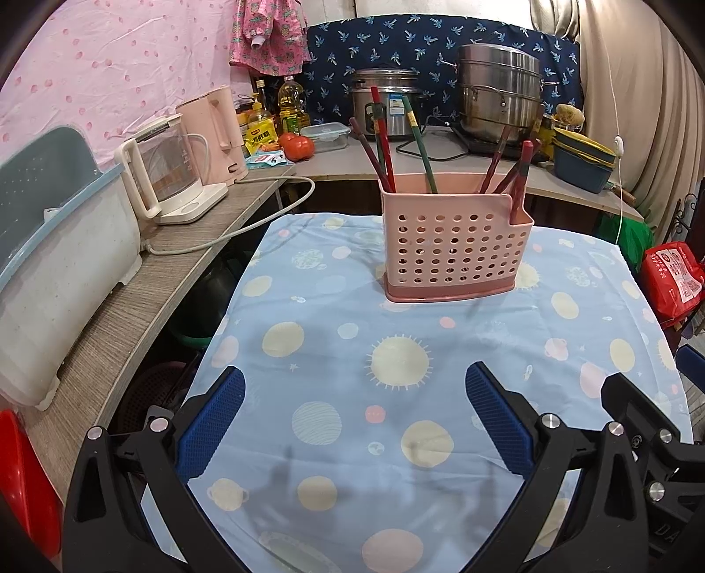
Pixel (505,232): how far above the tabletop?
0.094 m.
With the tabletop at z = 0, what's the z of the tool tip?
0.139 m.
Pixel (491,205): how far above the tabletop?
0.131 m.
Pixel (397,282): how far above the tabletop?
0.027 m.
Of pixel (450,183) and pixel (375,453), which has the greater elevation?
Pixel (450,183).
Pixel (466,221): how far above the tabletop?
0.112 m.
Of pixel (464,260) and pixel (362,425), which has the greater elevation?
Pixel (464,260).
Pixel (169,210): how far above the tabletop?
0.098 m.
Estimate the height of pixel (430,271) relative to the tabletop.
0.045 m.
